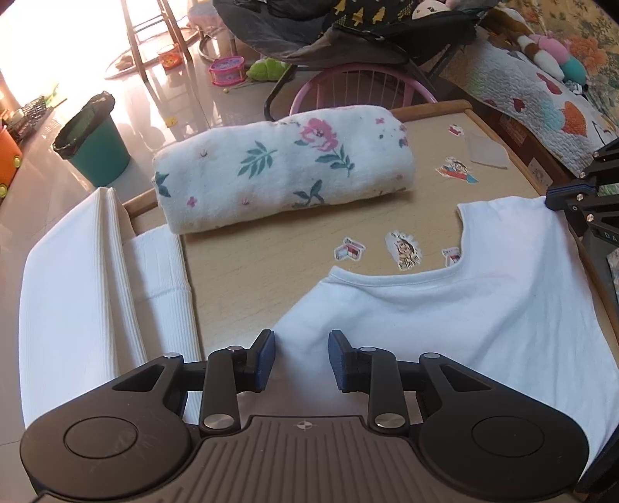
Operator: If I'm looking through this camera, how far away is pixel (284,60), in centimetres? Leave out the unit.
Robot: 49.3
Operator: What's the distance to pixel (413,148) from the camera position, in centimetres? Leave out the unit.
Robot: 24.2
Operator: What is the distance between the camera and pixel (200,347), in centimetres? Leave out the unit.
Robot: 17.5
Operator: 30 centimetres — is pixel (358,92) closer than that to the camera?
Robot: No
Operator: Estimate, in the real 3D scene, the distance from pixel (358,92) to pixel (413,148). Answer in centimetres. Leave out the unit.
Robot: 54.1
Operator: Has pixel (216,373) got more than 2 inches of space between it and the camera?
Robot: Yes
